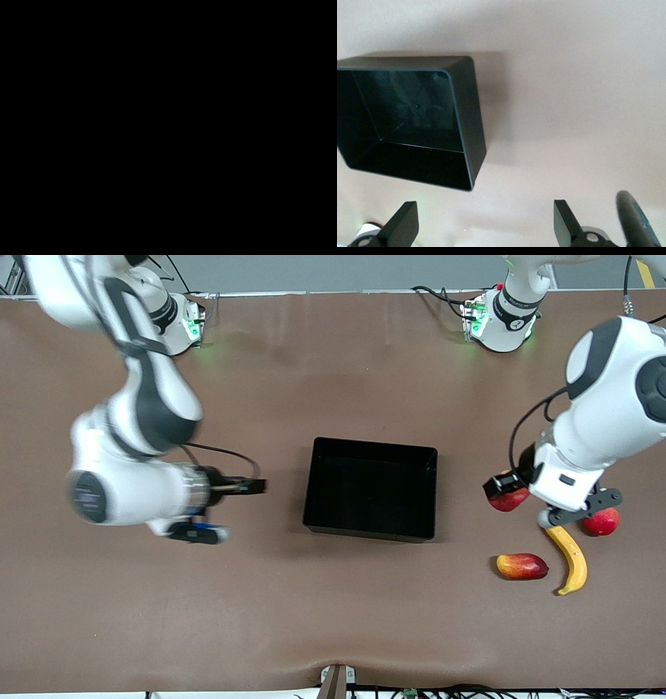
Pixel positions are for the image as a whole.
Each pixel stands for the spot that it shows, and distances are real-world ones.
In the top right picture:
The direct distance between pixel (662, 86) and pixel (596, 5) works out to 15.6 centimetres.
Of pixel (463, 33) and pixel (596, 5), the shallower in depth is pixel (596, 5).
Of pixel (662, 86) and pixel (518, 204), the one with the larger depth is pixel (518, 204).
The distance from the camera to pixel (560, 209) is 13.4 centimetres.
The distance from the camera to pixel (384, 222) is 72.3 centimetres.
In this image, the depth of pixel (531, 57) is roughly 37.9 centimetres.
